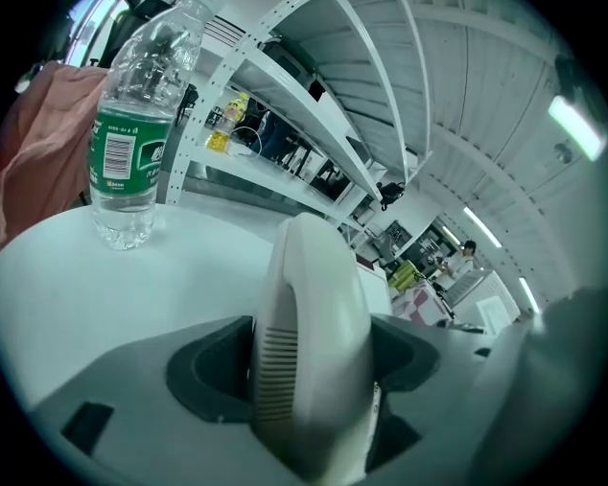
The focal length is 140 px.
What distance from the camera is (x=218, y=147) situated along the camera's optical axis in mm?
432

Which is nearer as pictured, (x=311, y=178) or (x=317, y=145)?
(x=317, y=145)

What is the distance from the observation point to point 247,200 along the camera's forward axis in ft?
4.26

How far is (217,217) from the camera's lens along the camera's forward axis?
92.1 cm

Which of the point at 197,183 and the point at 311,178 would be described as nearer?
the point at 197,183

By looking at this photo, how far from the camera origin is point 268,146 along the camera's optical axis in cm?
143.1

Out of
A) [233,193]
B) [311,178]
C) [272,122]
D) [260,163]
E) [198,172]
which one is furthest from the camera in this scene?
[311,178]

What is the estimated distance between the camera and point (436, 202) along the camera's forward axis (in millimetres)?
3608

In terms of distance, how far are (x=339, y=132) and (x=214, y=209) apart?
37.39 inches

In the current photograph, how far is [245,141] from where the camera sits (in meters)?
2.05

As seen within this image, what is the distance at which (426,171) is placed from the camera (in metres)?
3.03

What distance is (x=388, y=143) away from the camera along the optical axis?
1041 millimetres

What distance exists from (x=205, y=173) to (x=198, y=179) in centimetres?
7.1

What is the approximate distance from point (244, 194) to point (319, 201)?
715mm

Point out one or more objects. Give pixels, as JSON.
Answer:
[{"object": "handset", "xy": [309, 341]}, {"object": "bottle", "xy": [130, 141]}]

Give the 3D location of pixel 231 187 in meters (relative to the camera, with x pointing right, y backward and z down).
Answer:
(-0.635, -1.148, -0.488)

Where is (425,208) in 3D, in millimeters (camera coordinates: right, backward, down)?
(3950, -3828, -1133)

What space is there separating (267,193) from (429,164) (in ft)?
13.25
